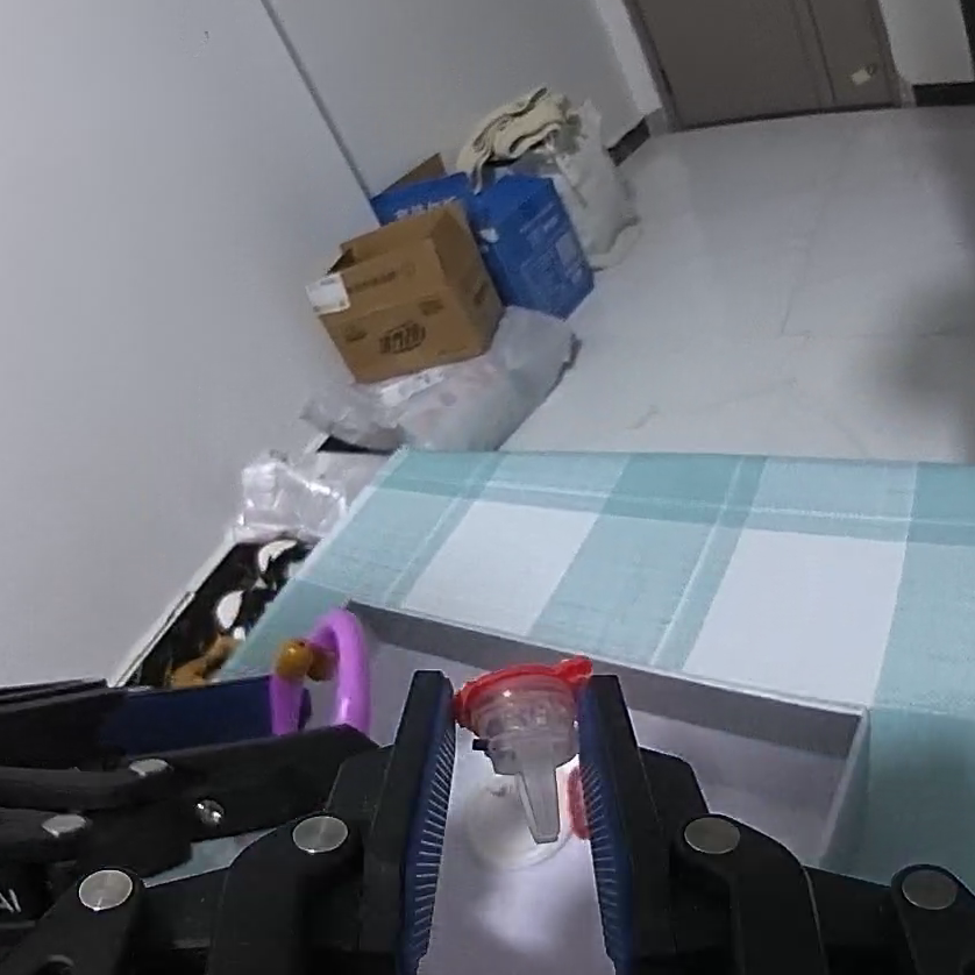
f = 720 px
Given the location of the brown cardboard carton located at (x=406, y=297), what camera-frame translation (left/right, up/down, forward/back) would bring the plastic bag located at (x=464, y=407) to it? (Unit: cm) 9.8 cm left, then 18.6 cm up, then 0.6 cm forward
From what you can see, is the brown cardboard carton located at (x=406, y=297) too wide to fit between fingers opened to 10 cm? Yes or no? yes
